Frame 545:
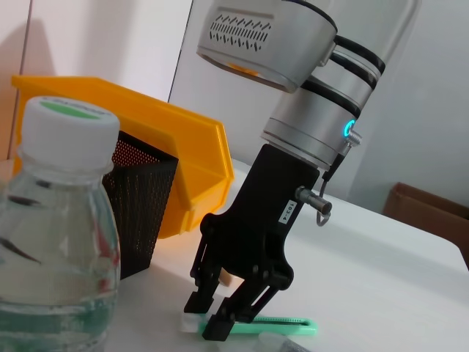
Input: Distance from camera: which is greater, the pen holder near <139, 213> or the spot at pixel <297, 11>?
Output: pen holder near <139, 213>
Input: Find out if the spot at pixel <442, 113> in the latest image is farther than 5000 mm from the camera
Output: nope
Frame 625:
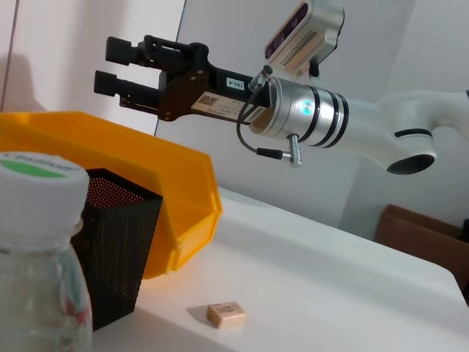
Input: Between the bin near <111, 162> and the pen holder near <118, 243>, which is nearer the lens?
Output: pen holder
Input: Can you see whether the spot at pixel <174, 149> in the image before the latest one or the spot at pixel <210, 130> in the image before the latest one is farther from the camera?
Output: spot at pixel <210, 130> in the image before the latest one
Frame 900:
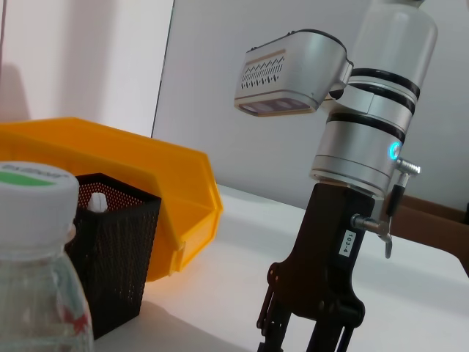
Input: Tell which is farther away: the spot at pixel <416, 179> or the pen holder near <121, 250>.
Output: spot at pixel <416, 179>
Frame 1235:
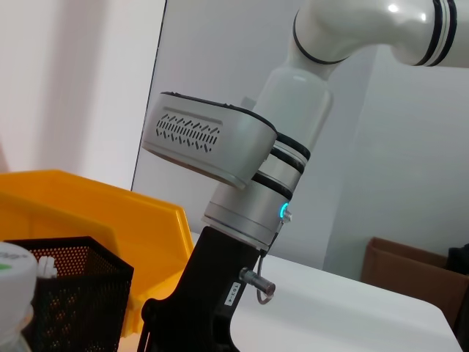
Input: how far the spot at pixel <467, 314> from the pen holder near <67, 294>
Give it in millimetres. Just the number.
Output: 2517
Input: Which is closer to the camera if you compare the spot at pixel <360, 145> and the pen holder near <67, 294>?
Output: pen holder near <67, 294>
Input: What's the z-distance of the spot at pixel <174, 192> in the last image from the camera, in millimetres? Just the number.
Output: 894
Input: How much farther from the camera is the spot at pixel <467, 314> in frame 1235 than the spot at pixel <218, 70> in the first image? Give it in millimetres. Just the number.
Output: 1456
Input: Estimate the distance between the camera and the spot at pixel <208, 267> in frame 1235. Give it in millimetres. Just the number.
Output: 335
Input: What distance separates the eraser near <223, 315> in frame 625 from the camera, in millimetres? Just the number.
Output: 405
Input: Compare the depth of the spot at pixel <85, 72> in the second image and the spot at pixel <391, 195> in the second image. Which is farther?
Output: spot at pixel <391, 195> in the second image
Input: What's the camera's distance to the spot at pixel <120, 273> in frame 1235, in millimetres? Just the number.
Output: 341
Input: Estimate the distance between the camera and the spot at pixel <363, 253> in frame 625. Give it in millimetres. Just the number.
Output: 719
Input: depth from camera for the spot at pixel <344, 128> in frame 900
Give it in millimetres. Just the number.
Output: 305
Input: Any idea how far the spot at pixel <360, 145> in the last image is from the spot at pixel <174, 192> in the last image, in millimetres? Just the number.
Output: 2021
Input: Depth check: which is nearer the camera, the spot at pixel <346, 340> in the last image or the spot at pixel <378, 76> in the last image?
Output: spot at pixel <346, 340> in the last image
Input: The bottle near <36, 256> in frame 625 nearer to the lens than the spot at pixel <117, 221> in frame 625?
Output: yep
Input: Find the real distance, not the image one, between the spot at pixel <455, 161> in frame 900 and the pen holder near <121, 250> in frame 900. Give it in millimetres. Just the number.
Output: 2697
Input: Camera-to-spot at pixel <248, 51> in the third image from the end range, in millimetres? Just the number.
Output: 840
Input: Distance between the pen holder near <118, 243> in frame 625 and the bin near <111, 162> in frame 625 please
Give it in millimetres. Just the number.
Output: 94
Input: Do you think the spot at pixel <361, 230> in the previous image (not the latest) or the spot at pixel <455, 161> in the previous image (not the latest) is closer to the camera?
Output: spot at pixel <361, 230> in the previous image (not the latest)
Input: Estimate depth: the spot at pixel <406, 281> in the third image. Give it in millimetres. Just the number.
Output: 604
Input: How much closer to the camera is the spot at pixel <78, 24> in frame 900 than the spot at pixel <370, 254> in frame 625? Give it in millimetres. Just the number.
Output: 114
